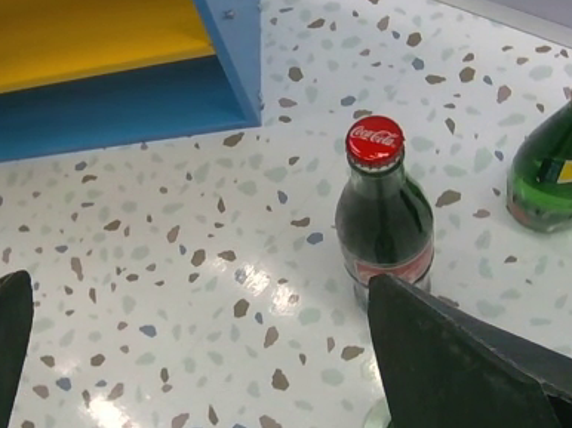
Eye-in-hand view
camera to the red cap at pixel <375, 138> distance pls
Answer: 27.8cm.
Depth of the dark red-capped cola bottle at pixel <386, 214> from the viewer?
Answer: 32.9cm.
How wide does the red cap at pixel <375, 138> measure?
Answer: 2.6cm.
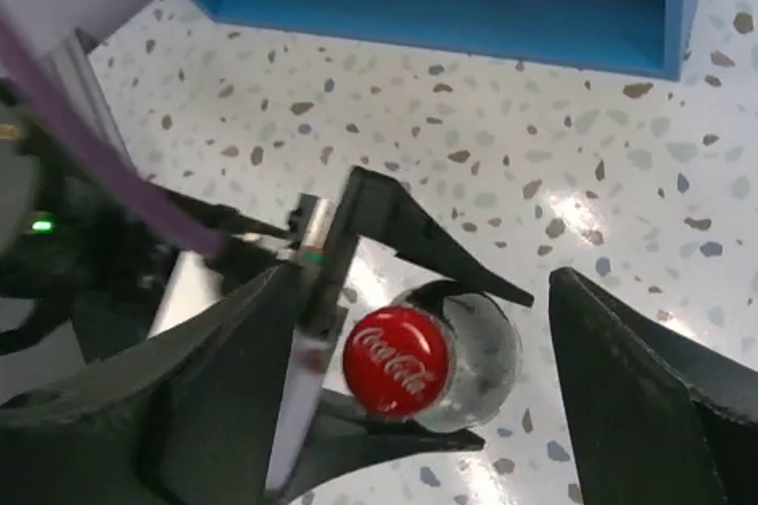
camera to the red cap at pixel <398, 348> distance pls
Answer: 16.3cm.
Depth of the dark red-capped cola bottle at pixel <433, 359> from the viewer?
Answer: 16.3cm.
